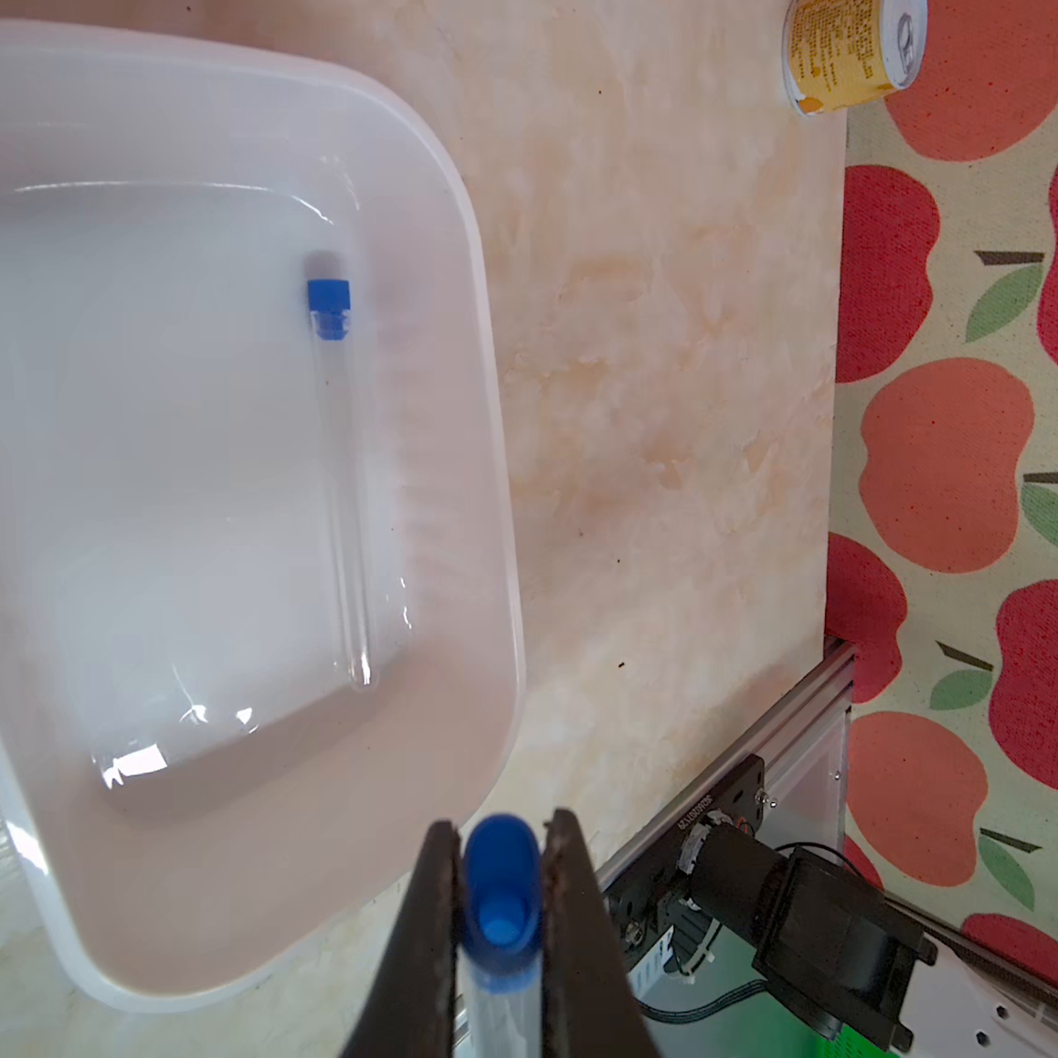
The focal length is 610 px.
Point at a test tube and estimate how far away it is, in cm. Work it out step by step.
Location: (332, 306)
Edge pixels: (327, 279), (355, 686)
Apparent span = √((355 − 327)² + (686 − 279)²) = 408 px
Real span ≈ 16.0 cm
Distance = focal length × real span / apparent span = 610 × 16.0 / 408 = 23.9 cm
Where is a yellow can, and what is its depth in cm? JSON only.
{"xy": [855, 27], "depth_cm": 39.2}
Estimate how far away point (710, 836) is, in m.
0.467
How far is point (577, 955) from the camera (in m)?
0.068
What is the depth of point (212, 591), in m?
0.228
